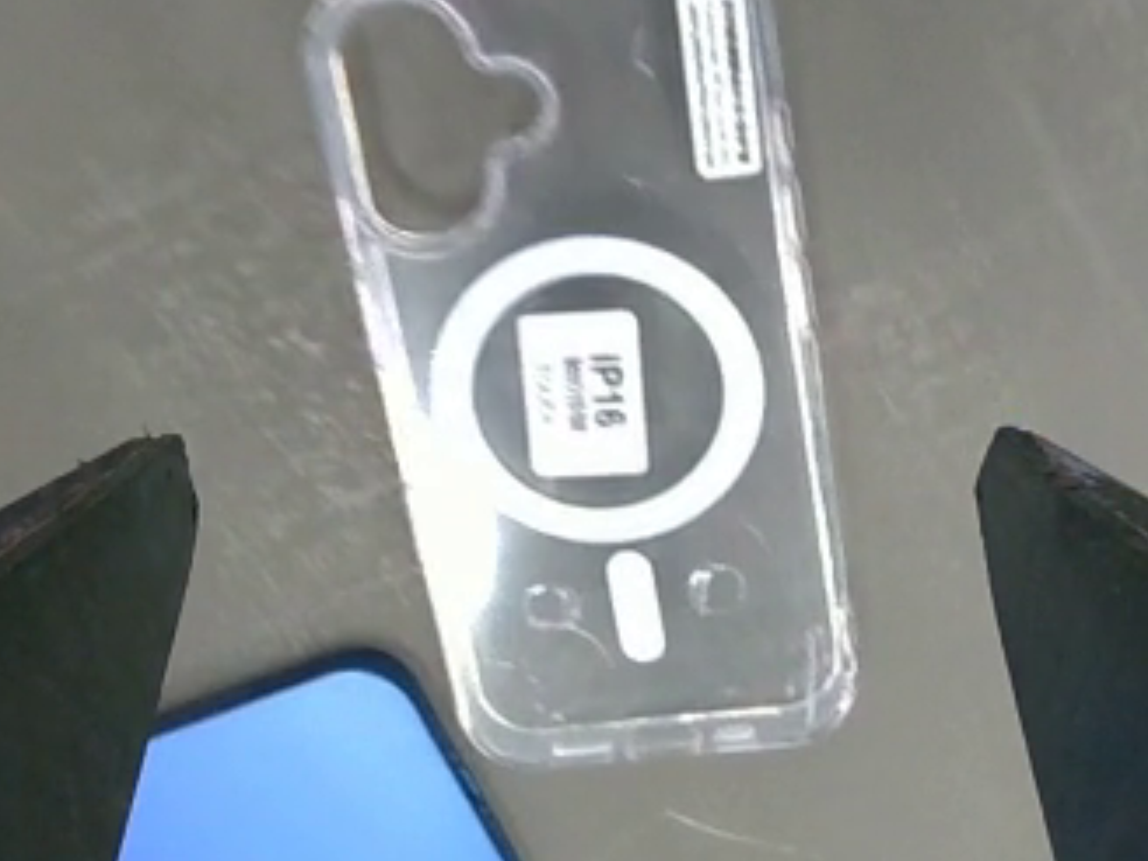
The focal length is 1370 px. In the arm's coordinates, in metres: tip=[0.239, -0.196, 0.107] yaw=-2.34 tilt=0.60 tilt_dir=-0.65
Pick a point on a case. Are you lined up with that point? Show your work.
Case: pixel (596, 348)
Where the gripper would land, going straight down: (628, 266)
Gap right in the image ≈ -0.005 m
Gap up in the image ≈ -0.015 m
Image right, in the arm's axes = (cos(yaw), sin(yaw)) = (cos(-2.34), sin(-2.34)) = (-0.696, -0.718)
Image up, in the arm's axes = (-sin(yaw), cos(yaw)) = (0.718, -0.696)
Move = gap right · image right + gap up · image up = -0.005 · (-0.696, -0.718) + (-0.015) · (0.718, -0.696) = (-0.007, 0.014) m
Target = tip + move = (0.239, -0.196) + (-0.007, 0.014) = (0.232, -0.182) m
Length of the move = √((-0.007)² + 0.014²) = 0.016 m
Lined up (within 0.02 m)? 0.016 < 0.02, so yes
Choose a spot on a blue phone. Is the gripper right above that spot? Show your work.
Blue phone: pixel (316, 852)
Where the gripper would land, going straight down: (628, 266)
Gap right in the image ≈ -0.063 m
Gap up in the image ≈ -0.123 m
Image right, in the arm's axes = (cos(yaw), sin(yaw)) = (cos(-2.34), sin(-2.34)) = (-0.696, -0.718)
Image up, in the arm's axes = (-sin(yaw), cos(yaw)) = (0.718, -0.696)
Move = gap right · image right + gap up · image up = -0.063 · (-0.696, -0.718) + (-0.123) · (0.718, -0.696) = (-0.044, 0.131) m
Target = tip + move = (0.239, -0.196) + (-0.044, 0.131) = (0.195, -0.065) m
Length of the move = √((-0.044)² + 0.131²) = 0.138 m
Lined up (within 0.02 m)? 0.138 ≥ 0.02, so no
